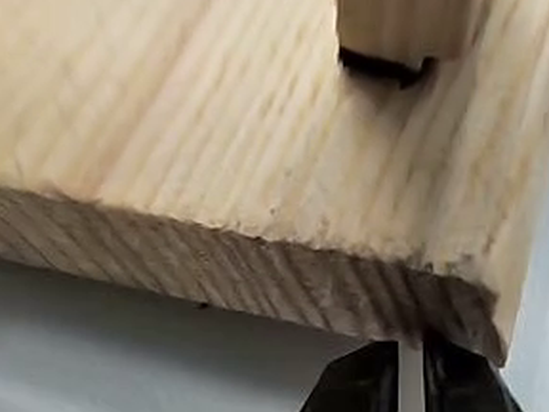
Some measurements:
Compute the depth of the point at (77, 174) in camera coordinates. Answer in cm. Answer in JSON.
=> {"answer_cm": 9.8}
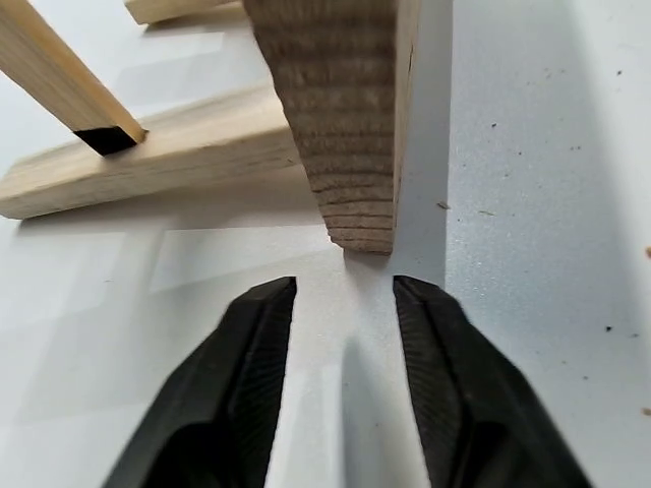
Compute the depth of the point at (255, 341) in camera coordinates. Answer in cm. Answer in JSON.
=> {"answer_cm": 6.6}
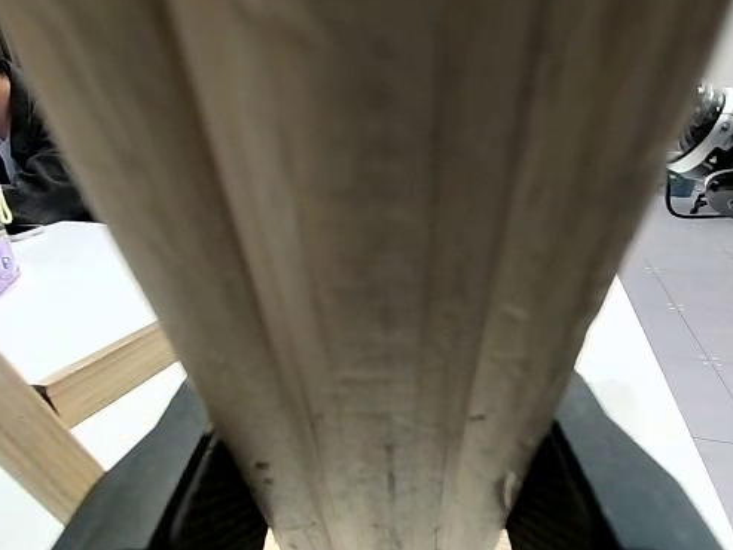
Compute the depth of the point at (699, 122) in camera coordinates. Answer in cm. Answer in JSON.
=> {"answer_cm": 36.4}
